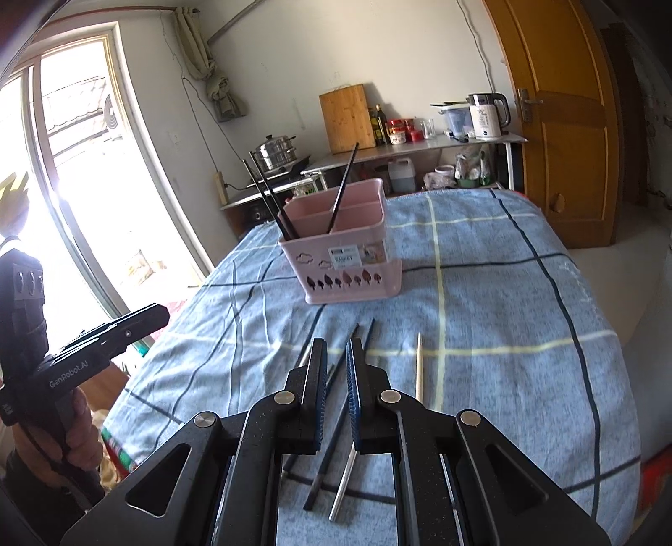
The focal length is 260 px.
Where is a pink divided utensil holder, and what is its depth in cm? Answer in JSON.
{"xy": [351, 264], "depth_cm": 33.6}
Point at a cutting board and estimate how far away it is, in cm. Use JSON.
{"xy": [344, 107], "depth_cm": 136.7}
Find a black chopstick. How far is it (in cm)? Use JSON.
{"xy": [341, 190], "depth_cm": 31.8}
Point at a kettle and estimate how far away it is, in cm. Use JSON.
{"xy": [488, 124], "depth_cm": 87.1}
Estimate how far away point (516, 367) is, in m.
0.199
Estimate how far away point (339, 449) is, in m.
0.203
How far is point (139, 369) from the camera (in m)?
0.386
